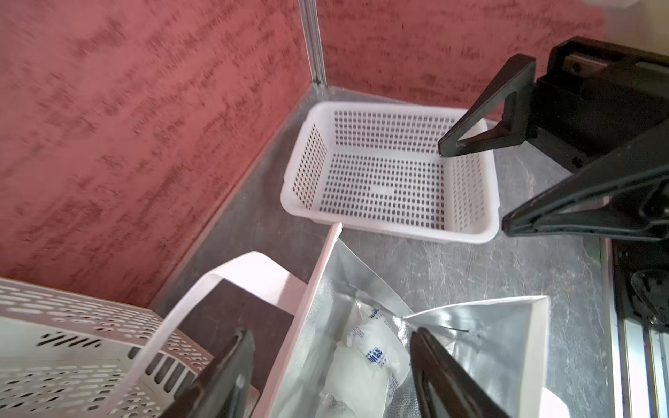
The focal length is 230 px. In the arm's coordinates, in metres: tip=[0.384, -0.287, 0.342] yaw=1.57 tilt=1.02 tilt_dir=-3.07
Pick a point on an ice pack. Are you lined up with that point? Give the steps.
Ice pack: pixel (362, 365)
Spot straight below the gripper: (356, 353)
Error right in the picture ≈ 0.009 m
Error up in the picture ≈ -0.015 m
Picture right, in the arm's axes = (cos(yaw), sin(yaw)) = (cos(1.57), sin(1.57)) = (0.001, 1.000)
Picture up, in the arm's axes = (-sin(yaw), cos(yaw)) = (-1.000, 0.001)
Move = error right × picture right + error up × picture up = 0.009 × (0.001, 1.000) + (-0.015) × (-1.000, 0.001) = (0.015, 0.009) m
Goal = tip + move = (0.384, -0.287) + (0.015, 0.009) = (0.399, -0.278) m
Distance to move = √(0.015² + 0.009²) = 0.017 m
Lined up (within 0.02 m)? 0.017 < 0.02, so yes
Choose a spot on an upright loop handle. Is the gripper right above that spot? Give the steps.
Upright loop handle: pixel (253, 268)
Spot straight below the gripper: (356, 353)
Error right in the picture ≈ -0.056 m
Error up in the picture ≈ 0.042 m
Picture right, in the arm's axes = (cos(yaw), sin(yaw)) = (cos(1.57), sin(1.57)) = (0.001, 1.000)
Picture up, in the arm's axes = (-sin(yaw), cos(yaw)) = (-1.000, 0.001)
Move = error right × picture right + error up × picture up = -0.056 × (0.001, 1.000) + 0.042 × (-1.000, 0.001) = (-0.042, -0.056) m
Goal = tip + move = (0.384, -0.287) + (-0.042, -0.056) = (0.342, -0.343) m
Distance to move = √((-0.042)² + (-0.056)²) = 0.070 m
Lined up (within 0.02 m)? 0.070 ≥ 0.02, so no
